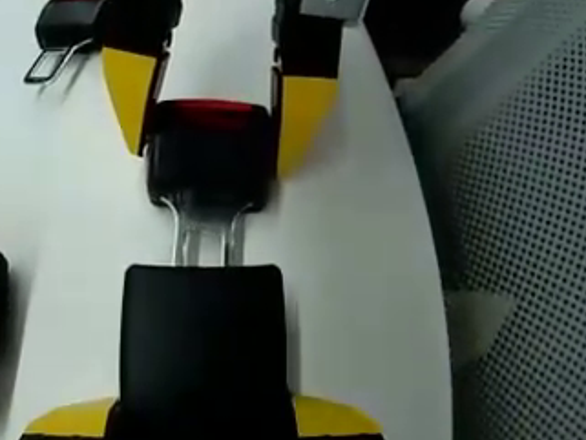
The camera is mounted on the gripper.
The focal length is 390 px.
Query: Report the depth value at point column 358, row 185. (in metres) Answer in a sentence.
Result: The camera sees point column 358, row 185 at a depth of 0.179 m.
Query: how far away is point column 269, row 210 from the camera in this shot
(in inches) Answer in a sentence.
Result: The distance from the camera to point column 269, row 210 is 6.4 in.
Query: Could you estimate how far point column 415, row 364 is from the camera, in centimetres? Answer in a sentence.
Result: From where the picture was taken, point column 415, row 364 is about 14.4 cm away.
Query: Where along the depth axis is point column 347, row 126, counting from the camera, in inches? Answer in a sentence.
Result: Point column 347, row 126 lies at roughly 7.7 in from the camera.
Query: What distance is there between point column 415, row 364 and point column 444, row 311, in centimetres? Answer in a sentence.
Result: A string stretched from point column 415, row 364 to point column 444, row 311 would measure 2.8 cm.
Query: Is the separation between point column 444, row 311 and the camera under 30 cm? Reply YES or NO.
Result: YES.
